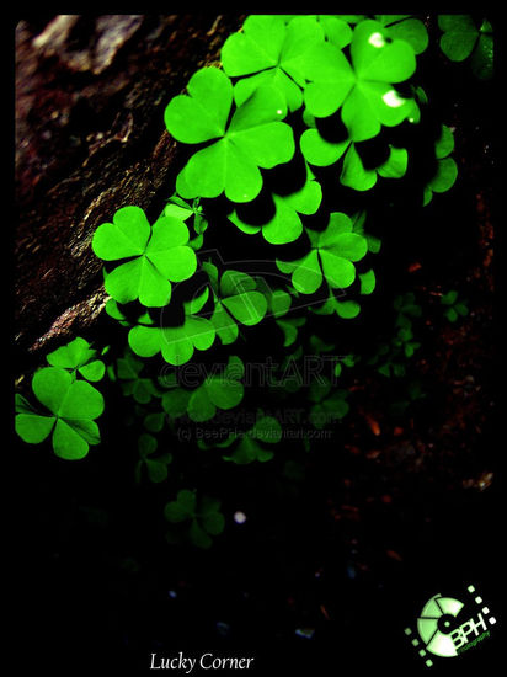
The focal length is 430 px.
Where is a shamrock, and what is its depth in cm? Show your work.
Location: (233, 137)
Edge pixels: (203, 68), (251, 198)
Apparent size = √((251 - 203)² + (198 - 68)²) = 139 px
Physical size ≈ 2.6 cm
Distance = focal length · physical size / apparent size = 430 · 2.6 / 139 = 8.0 cm
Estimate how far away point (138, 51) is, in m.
0.075
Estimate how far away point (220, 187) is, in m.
0.083
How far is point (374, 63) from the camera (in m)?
0.077
